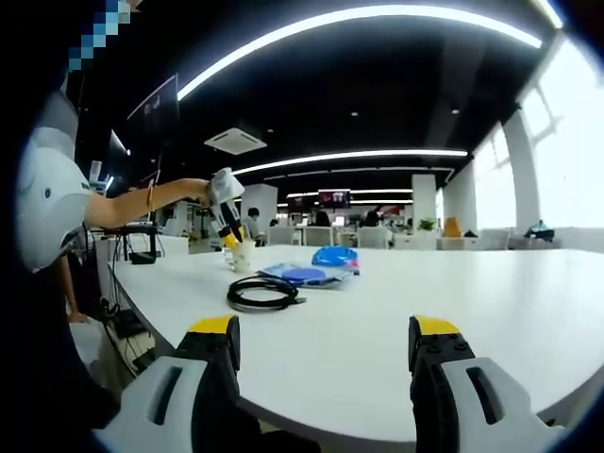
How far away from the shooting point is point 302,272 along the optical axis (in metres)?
0.485

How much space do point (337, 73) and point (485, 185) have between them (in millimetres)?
3254

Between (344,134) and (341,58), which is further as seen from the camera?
(344,134)

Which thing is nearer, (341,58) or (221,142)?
(341,58)

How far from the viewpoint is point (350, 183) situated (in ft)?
17.030

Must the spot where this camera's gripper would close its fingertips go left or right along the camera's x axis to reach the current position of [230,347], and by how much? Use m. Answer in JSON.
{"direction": "left", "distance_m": 0.054}

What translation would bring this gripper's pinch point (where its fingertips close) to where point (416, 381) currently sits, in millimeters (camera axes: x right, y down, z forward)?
(32, 12, -66)

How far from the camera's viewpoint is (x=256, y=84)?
225.3cm

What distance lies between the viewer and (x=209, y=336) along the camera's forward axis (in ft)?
0.256

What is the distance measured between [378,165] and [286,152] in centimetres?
235.1

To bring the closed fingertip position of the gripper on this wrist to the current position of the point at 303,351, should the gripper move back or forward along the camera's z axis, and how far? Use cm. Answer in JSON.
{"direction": "forward", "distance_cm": 4.9}

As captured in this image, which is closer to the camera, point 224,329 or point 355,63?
point 224,329

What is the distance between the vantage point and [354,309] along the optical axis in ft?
0.958

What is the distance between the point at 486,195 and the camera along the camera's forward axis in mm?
2722

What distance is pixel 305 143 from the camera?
4052 millimetres

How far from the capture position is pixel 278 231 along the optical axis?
3531mm

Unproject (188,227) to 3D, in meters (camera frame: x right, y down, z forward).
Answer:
(-3.557, -0.056, 4.604)

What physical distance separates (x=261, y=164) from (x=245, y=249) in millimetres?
4598

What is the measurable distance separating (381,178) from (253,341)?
17.518ft

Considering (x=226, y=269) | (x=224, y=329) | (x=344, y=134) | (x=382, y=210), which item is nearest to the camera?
(x=224, y=329)

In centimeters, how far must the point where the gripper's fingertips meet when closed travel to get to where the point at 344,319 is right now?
14.8

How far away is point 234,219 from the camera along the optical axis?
507mm

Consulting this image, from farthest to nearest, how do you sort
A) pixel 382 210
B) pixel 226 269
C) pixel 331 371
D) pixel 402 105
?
pixel 382 210 > pixel 402 105 > pixel 226 269 > pixel 331 371

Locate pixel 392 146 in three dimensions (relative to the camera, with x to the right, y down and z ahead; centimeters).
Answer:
(166.1, -189.4, 406.4)

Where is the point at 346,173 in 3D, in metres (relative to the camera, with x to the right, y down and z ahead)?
(0.747, -1.529, 5.207)

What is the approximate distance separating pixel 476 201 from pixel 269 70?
14.236 ft

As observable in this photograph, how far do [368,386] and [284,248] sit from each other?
1.115 m
